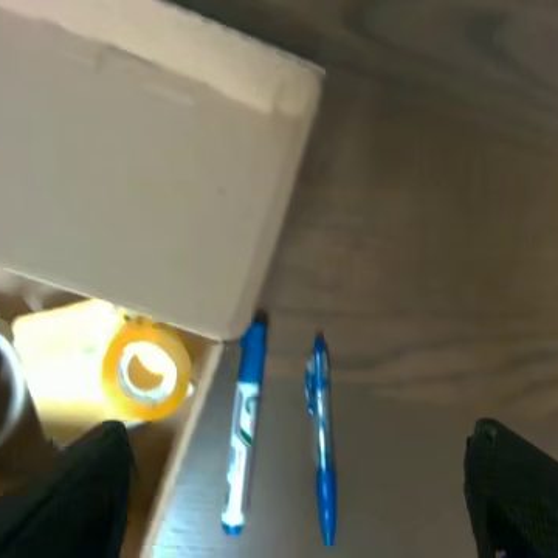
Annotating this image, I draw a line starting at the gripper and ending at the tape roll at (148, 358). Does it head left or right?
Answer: left
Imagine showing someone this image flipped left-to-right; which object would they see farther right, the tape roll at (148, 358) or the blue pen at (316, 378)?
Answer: the tape roll
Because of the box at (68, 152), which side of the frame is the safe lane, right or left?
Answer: right
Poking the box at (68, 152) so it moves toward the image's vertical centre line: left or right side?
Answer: left
